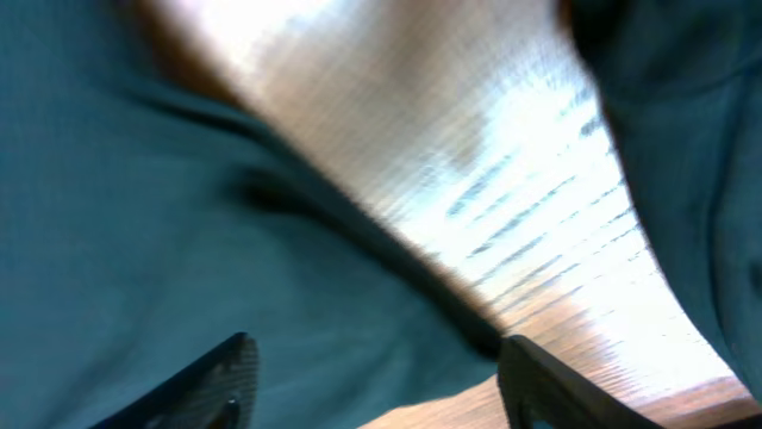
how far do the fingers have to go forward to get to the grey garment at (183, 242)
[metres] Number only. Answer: 0.050
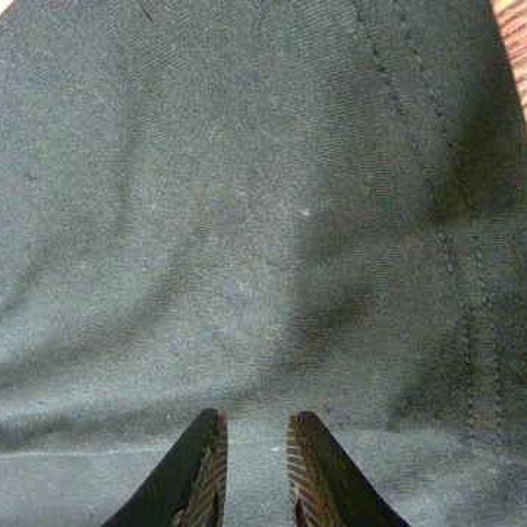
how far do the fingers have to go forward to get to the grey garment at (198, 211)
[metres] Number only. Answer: 0.056
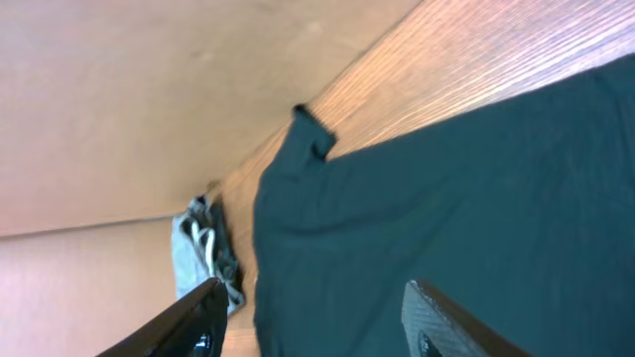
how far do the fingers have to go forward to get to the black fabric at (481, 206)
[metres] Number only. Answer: 0.236
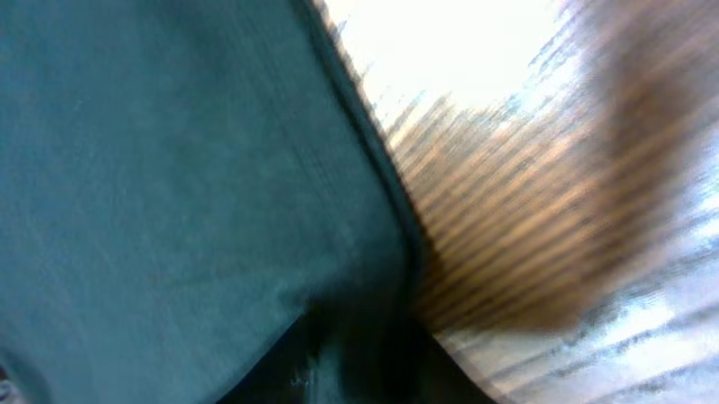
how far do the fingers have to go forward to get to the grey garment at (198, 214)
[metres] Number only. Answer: 0.022
